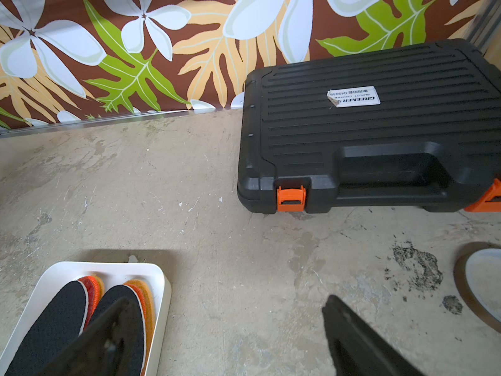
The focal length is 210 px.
is the red-patterned insole at (92, 288) on the gripper's right side
Return JSON.
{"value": false}

Project the fingertip-to-red-patterned insole at (92, 288) vector onto the approach axis: how long is it, in m? Return JSON.
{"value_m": 0.132}

